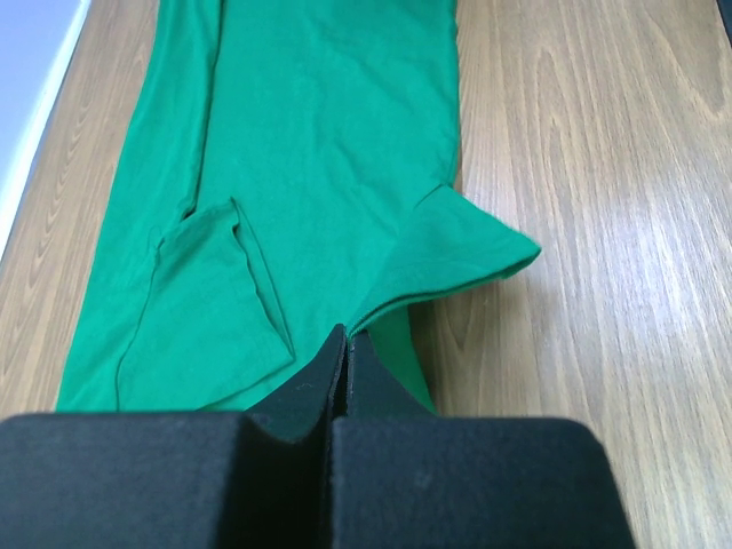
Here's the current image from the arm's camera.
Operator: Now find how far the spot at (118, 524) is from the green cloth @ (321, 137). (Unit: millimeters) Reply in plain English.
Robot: The distance from the green cloth @ (321, 137) to the spot at (118, 524) is 387mm.
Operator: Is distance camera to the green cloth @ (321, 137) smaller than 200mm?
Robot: Nope.
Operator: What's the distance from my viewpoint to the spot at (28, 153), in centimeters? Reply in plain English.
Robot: The z-distance from the camera to the spot at (28, 153) is 56.9cm.
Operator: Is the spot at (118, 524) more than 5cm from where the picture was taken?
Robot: Nope.
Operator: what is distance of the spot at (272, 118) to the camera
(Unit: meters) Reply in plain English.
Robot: The spot at (272, 118) sits 0.419m from the camera.
